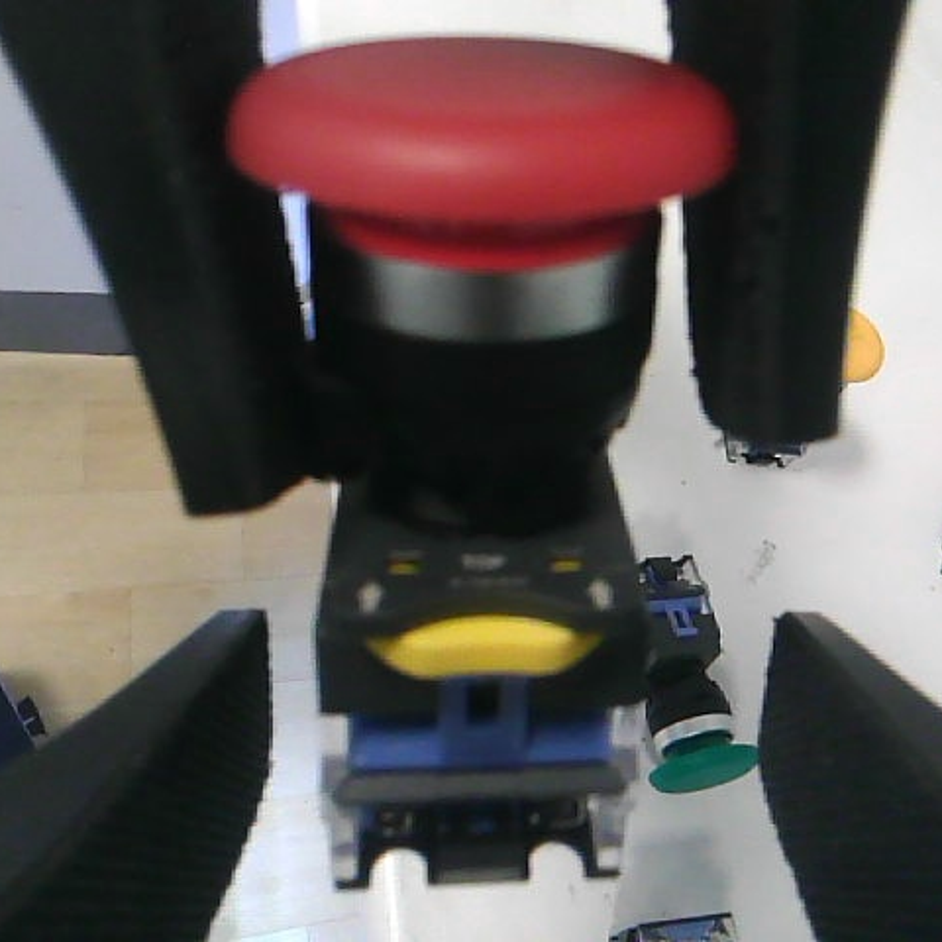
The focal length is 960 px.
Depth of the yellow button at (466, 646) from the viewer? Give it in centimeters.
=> 9.3 centimeters.
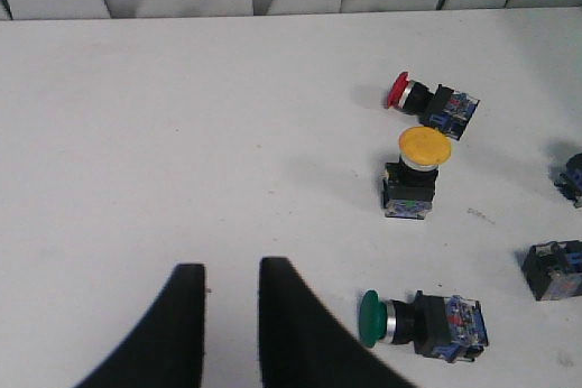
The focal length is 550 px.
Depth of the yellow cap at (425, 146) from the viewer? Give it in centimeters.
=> 40.5 centimeters.
